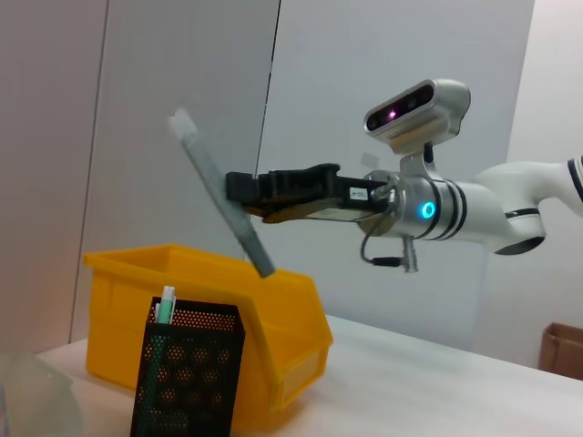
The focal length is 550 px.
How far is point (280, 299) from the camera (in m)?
0.59
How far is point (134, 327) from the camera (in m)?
0.52
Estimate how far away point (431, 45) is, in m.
0.88
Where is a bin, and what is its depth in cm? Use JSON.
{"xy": [288, 340], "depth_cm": 58.2}
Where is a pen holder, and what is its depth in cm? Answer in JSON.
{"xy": [191, 355], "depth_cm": 39.9}
